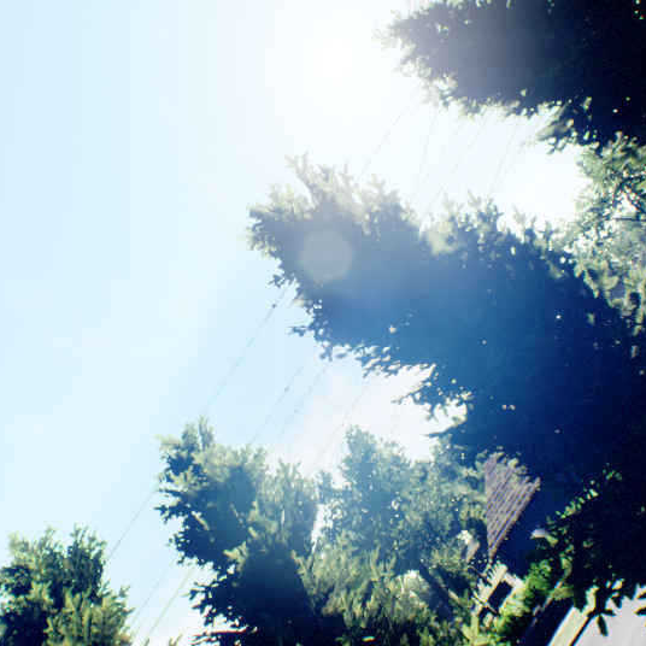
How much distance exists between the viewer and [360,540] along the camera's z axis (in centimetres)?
6898

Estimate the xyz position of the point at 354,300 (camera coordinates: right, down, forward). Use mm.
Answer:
(543, -391, 6537)

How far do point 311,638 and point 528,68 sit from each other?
35.0ft

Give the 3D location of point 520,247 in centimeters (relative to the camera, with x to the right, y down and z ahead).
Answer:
(268, -103, 521)

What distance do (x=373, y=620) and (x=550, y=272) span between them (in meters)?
5.87

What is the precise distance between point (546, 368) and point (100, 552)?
11477 mm

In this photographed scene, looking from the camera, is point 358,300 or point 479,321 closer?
point 479,321

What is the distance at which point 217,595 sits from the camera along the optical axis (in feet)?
22.3

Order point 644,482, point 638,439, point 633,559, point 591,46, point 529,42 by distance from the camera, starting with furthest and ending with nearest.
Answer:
point 529,42, point 591,46, point 633,559, point 644,482, point 638,439

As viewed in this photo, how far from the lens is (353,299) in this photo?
6.47 meters

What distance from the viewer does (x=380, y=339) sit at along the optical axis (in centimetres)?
697

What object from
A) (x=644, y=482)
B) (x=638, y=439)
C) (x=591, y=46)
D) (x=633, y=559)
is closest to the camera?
(x=638, y=439)

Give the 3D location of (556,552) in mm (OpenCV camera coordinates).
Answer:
(2611, 2559, 4420)

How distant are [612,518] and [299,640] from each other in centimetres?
482

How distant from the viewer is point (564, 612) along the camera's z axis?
18109mm

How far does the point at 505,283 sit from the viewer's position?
5.54 metres

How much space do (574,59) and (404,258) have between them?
445cm

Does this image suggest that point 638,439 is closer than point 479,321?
Yes

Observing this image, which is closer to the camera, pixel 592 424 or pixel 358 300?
pixel 592 424

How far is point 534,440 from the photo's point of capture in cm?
540

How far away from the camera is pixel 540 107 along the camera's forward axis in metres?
7.87

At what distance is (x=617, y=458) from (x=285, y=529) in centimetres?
575

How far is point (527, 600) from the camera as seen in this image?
19.5 metres
